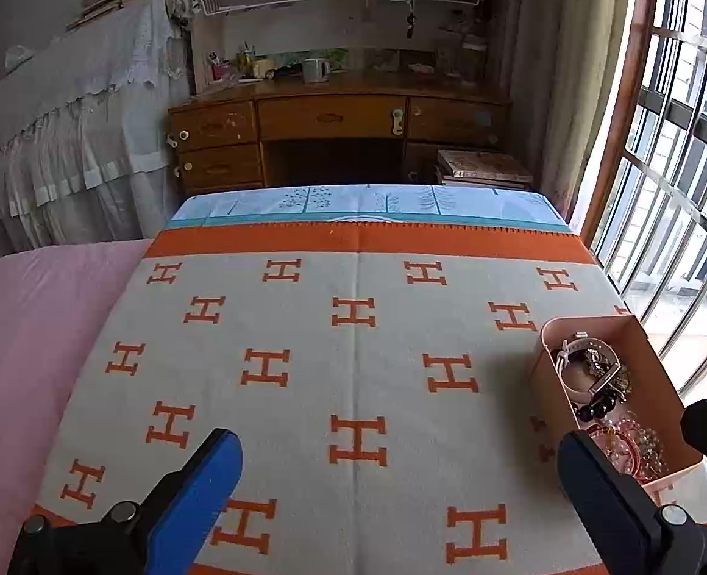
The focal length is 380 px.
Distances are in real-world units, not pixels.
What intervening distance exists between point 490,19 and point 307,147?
93.5 centimetres

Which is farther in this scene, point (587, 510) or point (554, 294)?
point (554, 294)

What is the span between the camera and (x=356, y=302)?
16.09 inches

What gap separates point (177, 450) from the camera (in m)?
0.278

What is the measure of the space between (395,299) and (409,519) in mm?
237

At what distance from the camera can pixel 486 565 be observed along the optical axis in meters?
0.195

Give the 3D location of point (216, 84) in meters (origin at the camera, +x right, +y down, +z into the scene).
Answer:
(-0.597, -0.865, 1.348)

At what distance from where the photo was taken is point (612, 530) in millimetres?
58

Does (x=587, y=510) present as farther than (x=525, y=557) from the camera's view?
No

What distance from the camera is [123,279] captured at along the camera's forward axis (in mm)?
678

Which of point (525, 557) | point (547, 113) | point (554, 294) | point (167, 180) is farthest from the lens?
point (167, 180)

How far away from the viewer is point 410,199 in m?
0.598

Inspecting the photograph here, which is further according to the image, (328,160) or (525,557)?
(328,160)

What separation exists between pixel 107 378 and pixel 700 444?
0.475m

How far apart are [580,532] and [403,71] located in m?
1.684

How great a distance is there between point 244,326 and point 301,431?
143 mm

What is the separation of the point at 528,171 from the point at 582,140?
353mm

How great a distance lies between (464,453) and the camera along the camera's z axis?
26.8cm

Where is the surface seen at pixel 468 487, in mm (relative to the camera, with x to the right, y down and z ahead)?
(86, 151, 245)

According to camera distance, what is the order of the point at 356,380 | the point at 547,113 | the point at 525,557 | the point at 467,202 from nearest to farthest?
the point at 525,557, the point at 356,380, the point at 467,202, the point at 547,113

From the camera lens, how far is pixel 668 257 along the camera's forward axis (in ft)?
2.301

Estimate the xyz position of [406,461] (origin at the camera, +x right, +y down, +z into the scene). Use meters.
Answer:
(0.040, 0.135, 0.267)

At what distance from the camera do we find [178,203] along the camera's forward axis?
1.444 meters
